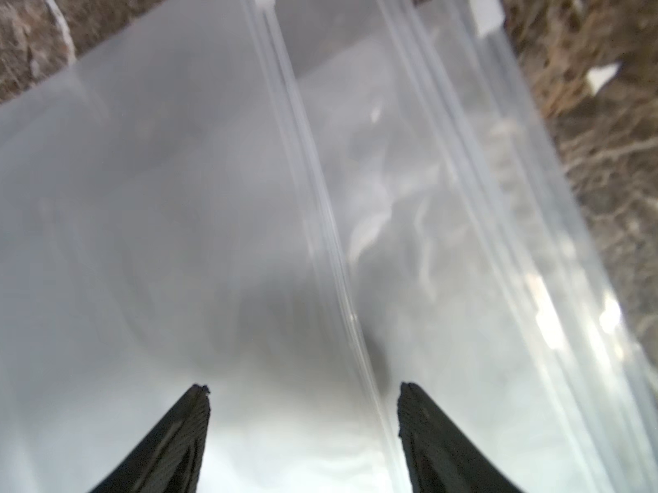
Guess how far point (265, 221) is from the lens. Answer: 109 mm.
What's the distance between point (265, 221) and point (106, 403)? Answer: 124 mm.
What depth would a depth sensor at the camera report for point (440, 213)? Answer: 103 mm.
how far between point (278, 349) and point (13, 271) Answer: 148 mm.
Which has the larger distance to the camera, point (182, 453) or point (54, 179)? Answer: Point (54, 179).
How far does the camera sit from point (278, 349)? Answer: 116 mm.
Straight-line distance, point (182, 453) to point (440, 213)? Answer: 107 mm.
